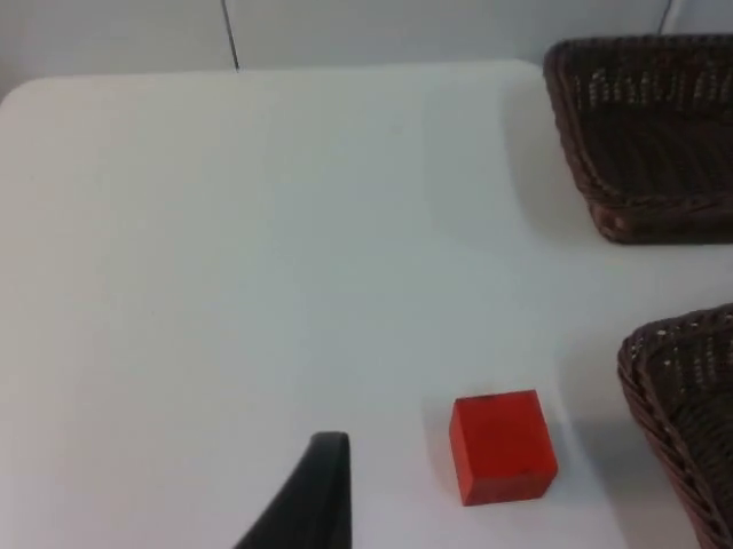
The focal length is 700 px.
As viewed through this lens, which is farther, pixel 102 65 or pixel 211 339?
pixel 102 65

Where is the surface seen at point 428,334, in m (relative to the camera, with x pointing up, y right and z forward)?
(-0.033, 0.040, 0.491)

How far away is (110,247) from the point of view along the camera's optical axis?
54.0 centimetres

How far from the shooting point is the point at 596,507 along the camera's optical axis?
42.1 cm

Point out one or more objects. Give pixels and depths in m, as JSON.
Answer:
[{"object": "red cube", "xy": [501, 446], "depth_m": 0.391}, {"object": "bare desk", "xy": [252, 252], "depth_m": 0.536}]

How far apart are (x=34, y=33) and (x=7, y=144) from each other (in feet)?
0.35

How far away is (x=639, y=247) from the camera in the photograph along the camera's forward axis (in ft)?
1.76

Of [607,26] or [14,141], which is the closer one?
[14,141]

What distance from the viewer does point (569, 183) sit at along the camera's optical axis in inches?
22.74

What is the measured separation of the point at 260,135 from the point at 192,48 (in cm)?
11.5

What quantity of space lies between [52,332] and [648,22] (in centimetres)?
57.2

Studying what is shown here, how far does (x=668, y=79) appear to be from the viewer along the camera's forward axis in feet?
1.93

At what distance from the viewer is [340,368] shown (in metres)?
0.48

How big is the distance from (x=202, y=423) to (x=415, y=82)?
0.38m

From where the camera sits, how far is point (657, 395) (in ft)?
1.41

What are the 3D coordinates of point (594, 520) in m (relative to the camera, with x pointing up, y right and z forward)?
(-0.137, 0.131, 0.416)

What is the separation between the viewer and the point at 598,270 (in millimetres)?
524

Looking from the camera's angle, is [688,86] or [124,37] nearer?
[688,86]
